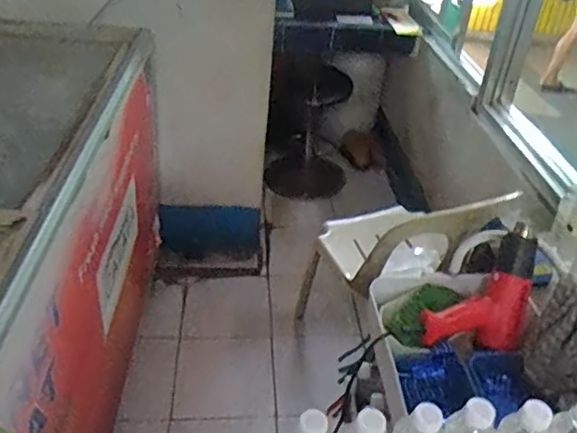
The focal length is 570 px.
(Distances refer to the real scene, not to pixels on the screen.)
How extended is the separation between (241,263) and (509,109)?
1.045 metres

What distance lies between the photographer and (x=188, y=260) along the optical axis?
204.0 centimetres

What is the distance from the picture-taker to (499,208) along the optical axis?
1.428 meters

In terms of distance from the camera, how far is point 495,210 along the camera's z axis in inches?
56.32

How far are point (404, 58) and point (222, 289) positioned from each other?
3.981 ft

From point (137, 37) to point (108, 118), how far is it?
1.894 feet

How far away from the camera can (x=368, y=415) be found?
1.833 ft

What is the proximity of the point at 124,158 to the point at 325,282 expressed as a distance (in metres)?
0.773

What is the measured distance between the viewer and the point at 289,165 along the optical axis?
2.428 m

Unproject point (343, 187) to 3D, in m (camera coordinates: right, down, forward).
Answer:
(0.241, -0.125, 2.492)

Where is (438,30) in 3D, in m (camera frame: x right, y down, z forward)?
(0.583, -0.719, 2.204)

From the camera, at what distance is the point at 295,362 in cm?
184.6

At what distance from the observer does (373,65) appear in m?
2.407

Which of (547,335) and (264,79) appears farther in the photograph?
(264,79)

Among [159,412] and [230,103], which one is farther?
[230,103]

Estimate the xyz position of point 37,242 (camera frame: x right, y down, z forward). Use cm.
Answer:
(-38.4, 3.9, 87.1)

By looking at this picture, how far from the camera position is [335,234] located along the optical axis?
1.675 m

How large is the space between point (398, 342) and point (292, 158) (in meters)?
1.577

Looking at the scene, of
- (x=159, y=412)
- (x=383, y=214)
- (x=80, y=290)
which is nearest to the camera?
(x=80, y=290)

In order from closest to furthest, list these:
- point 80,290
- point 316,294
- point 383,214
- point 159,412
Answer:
point 80,290 < point 159,412 < point 383,214 < point 316,294

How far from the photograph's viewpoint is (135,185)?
154.0cm

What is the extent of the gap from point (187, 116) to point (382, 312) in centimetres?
120.4

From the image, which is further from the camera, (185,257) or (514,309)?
(185,257)
